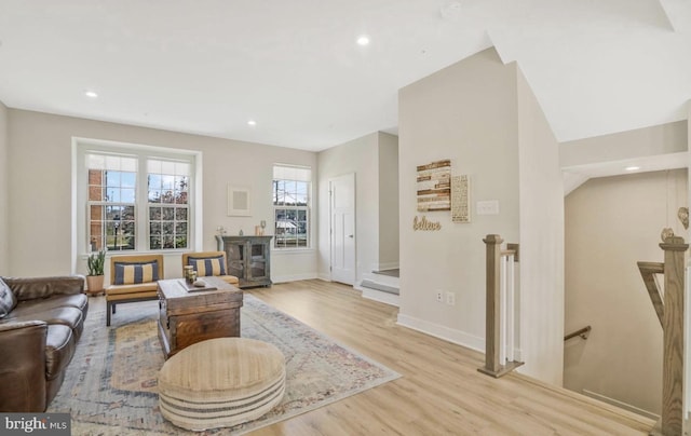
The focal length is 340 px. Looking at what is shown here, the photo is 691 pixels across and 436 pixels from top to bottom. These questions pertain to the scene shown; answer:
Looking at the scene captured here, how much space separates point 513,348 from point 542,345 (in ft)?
1.95

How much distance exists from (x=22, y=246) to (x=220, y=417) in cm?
489

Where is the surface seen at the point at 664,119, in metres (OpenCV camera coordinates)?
(2.72, -0.84, 2.86)

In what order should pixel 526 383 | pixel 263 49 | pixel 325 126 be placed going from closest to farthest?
1. pixel 526 383
2. pixel 263 49
3. pixel 325 126

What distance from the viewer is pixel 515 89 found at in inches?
115

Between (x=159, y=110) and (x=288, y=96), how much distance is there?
6.56 feet

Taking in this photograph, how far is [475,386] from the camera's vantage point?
2.42 meters

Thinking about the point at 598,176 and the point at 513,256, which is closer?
the point at 513,256

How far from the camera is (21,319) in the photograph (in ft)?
8.26

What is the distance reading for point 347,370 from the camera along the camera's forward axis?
265 cm

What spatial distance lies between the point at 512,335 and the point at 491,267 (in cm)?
67

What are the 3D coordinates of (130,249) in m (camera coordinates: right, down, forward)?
(-3.71, 0.55, 5.78)

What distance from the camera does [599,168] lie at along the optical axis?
11.5 feet

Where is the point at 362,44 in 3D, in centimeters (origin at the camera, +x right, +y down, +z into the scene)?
(15, -158, 305)

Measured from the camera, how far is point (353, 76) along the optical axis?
3.71 m

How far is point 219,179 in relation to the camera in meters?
6.31

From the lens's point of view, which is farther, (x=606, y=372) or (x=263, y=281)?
(x=263, y=281)

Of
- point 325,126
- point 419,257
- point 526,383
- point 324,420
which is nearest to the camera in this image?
point 324,420

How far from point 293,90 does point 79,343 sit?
11.4 feet

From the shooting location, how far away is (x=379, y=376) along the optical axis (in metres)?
2.56

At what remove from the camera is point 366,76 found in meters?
3.70

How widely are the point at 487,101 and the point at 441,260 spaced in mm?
1612

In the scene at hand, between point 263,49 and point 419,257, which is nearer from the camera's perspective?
point 263,49
